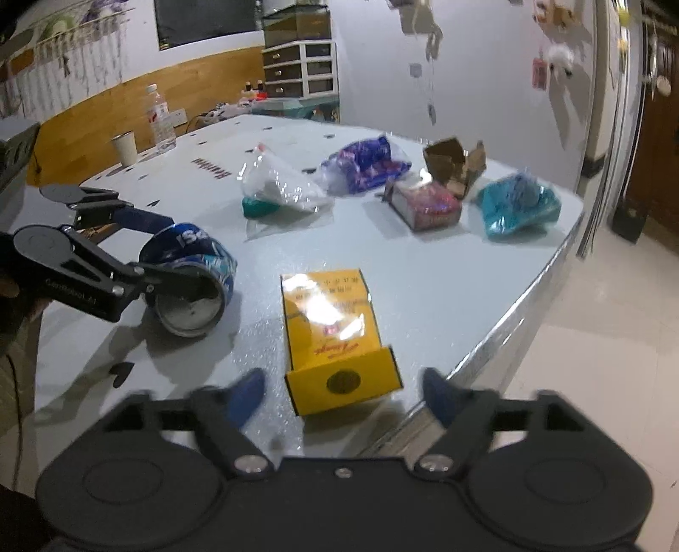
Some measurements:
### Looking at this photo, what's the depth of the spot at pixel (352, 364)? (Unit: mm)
129mm

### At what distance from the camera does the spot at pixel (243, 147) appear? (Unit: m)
0.635m

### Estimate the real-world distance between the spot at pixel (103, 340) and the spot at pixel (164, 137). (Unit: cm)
80.2cm

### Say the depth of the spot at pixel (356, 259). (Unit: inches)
11.0in

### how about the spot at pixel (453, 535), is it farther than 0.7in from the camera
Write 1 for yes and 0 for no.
1

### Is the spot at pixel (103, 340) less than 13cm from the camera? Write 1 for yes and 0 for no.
0

